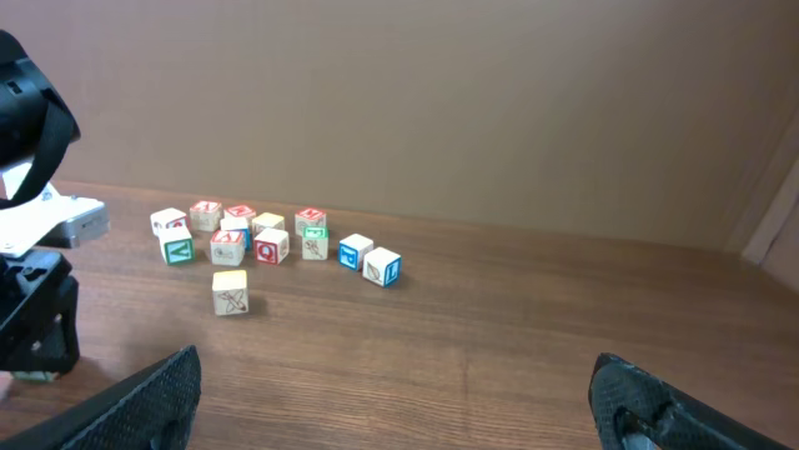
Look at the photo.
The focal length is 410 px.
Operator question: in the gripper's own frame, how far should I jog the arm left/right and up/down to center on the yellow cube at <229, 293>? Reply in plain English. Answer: It's 157 mm left and 144 mm down.
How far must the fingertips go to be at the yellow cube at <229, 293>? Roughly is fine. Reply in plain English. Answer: Distance is 324 mm.
